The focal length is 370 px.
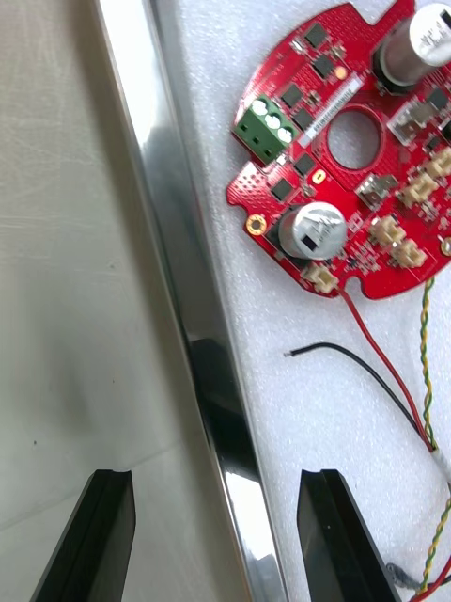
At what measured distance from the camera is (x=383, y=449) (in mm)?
166

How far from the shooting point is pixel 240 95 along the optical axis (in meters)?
0.115

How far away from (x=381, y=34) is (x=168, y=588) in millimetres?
210

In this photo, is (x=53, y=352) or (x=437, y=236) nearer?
(x=53, y=352)

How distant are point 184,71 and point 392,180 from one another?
0.267 feet

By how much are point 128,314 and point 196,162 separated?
51mm

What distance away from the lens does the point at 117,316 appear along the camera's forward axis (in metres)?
0.112

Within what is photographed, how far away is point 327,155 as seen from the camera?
4.99 inches

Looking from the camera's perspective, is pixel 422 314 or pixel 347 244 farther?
pixel 422 314

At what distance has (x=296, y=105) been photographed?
0.120m

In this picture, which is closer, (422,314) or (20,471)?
(20,471)

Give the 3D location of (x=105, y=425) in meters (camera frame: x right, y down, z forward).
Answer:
(-0.035, 0.039, 0.117)

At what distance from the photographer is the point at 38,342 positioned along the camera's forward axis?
10.6 centimetres

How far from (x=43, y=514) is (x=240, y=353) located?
3.19 inches

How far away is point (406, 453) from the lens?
0.172 meters

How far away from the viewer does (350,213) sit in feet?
0.438

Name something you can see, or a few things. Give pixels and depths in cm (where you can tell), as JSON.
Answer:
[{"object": "tray", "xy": [178, 281]}, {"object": "black wire", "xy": [366, 365]}, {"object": "circuit board", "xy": [348, 159], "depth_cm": 13.3}, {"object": "bare table", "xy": [67, 234], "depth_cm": 10.3}]

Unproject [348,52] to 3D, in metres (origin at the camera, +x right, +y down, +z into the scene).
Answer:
(0.044, -0.083, 0.122)
